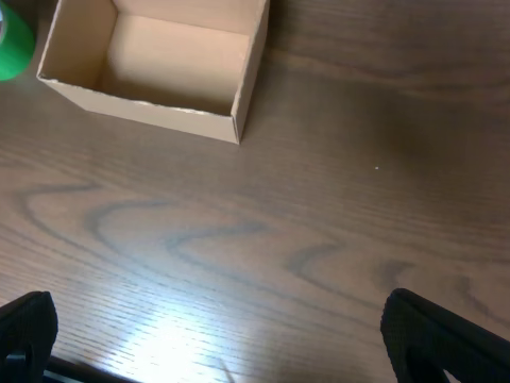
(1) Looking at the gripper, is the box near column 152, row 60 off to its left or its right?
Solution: left
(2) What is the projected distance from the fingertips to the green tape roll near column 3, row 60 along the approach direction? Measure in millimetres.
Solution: 356 millimetres
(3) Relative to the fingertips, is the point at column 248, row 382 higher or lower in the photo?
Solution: lower
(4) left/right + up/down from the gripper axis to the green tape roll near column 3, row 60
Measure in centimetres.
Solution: 25.4 centimetres left, 4.3 centimetres up
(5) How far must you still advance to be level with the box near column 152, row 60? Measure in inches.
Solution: 14.6 inches
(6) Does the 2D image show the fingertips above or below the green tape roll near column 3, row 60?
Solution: below
